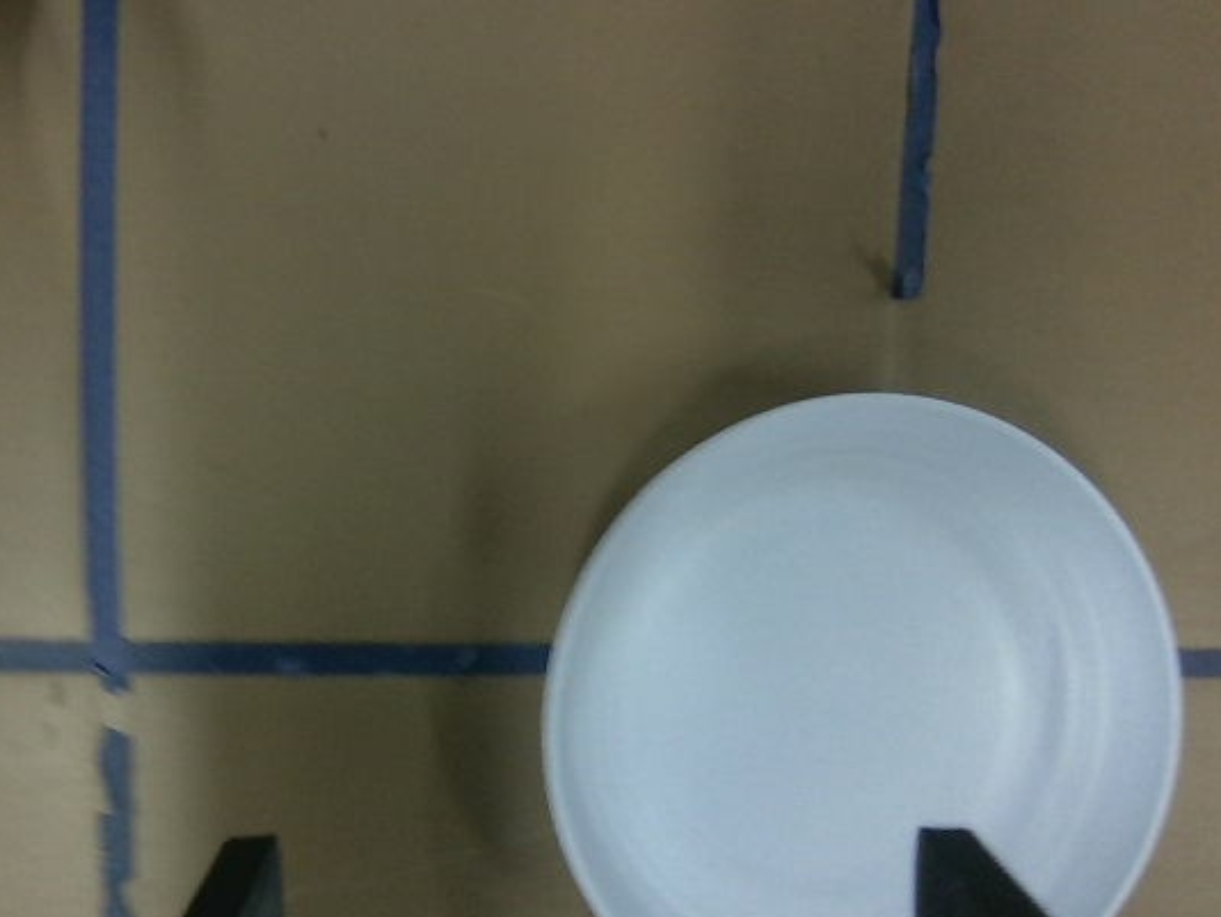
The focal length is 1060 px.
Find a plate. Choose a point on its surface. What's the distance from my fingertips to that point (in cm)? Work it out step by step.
Where the fingertips would meet: pixel (589, 860), depth ≈ 16.0 cm
Plate: pixel (870, 623), depth ≈ 34.2 cm
Ahead = object depth - fingertip depth = 34.2 - 16.0 = 18.2 cm
Right of the fingertips ≈ 10.4 cm
Down from the fingertips ≈ -1.1 cm
Total distance = √(ahead² + right² + down²) = √(18.2² + 10.4² + (-1.1)²) = 21.0 cm
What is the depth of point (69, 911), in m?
0.321
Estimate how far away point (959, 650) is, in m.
0.346
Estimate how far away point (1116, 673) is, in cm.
33.6
